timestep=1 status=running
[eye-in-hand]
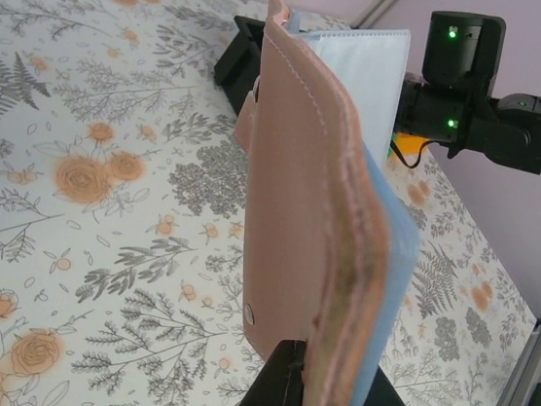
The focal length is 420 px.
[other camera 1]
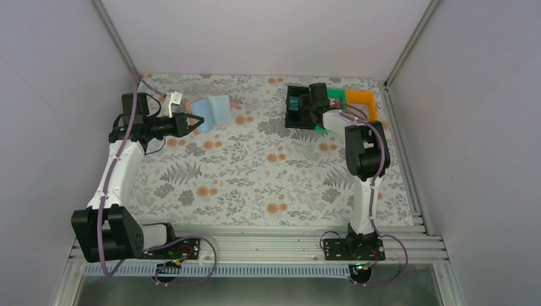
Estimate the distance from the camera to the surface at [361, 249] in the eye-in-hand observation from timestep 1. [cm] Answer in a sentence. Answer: Seen from the camera, the surface at [361, 249] in the eye-in-hand observation from timestep 1 lies at a depth of 6.3 cm.
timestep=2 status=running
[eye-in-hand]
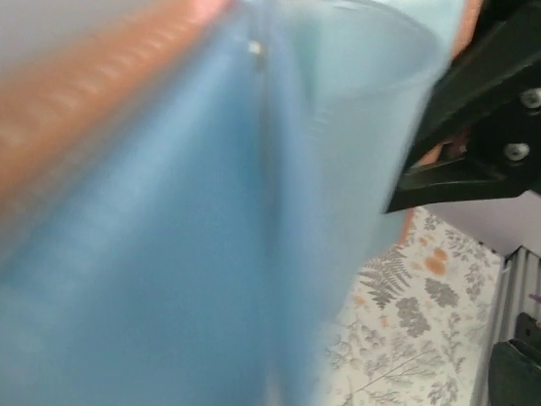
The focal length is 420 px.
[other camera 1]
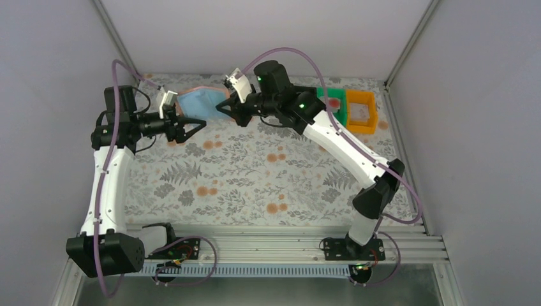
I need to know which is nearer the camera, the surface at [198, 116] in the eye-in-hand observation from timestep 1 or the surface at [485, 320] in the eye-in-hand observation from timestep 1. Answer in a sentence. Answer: Of the surface at [198, 116] in the eye-in-hand observation from timestep 1 and the surface at [485, 320] in the eye-in-hand observation from timestep 1, nearest the camera position is the surface at [198, 116] in the eye-in-hand observation from timestep 1.
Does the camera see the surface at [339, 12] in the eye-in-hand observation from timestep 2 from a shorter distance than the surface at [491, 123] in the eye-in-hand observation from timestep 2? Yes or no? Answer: yes
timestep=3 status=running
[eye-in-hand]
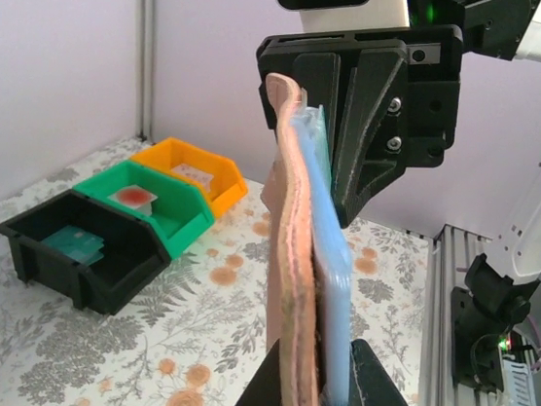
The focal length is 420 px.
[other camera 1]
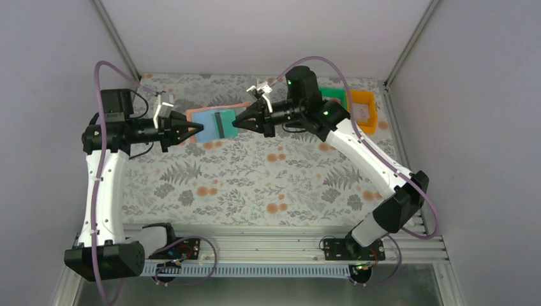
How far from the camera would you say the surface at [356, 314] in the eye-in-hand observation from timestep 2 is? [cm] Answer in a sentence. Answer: From the lens, the surface at [356, 314] in the eye-in-hand observation from timestep 2 is about 56.8 cm away.
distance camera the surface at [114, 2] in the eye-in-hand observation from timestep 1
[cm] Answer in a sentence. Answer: The distance from the camera to the surface at [114, 2] in the eye-in-hand observation from timestep 1 is 49.9 cm.
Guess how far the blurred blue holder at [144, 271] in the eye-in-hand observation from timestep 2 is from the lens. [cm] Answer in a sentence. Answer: The distance between the lens and the blurred blue holder at [144, 271] in the eye-in-hand observation from timestep 2 is 8.2 cm.
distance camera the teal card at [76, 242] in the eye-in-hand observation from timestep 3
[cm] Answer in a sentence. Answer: The scene depth at the teal card at [76, 242] in the eye-in-hand observation from timestep 3 is 63.7 cm.
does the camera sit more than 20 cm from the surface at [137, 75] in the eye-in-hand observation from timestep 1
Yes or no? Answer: yes
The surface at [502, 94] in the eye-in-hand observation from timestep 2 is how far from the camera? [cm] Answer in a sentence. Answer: The distance between the lens and the surface at [502, 94] in the eye-in-hand observation from timestep 2 is 11.3 cm.
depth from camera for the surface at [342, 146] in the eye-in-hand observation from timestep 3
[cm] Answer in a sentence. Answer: Along the camera's viewing axis, the surface at [342, 146] in the eye-in-hand observation from timestep 3 is 16.5 cm out.
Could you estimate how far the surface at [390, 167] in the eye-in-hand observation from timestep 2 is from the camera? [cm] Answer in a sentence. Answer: The range from the camera to the surface at [390, 167] in the eye-in-hand observation from timestep 2 is 11.6 cm.
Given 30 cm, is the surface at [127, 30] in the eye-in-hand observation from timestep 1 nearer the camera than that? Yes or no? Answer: no
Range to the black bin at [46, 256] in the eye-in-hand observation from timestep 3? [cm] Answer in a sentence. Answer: The black bin at [46, 256] in the eye-in-hand observation from timestep 3 lies at roughly 54.8 cm from the camera.
